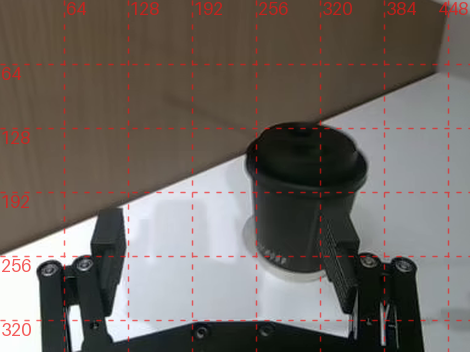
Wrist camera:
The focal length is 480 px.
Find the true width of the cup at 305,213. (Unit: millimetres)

69mm

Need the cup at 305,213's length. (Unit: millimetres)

109mm

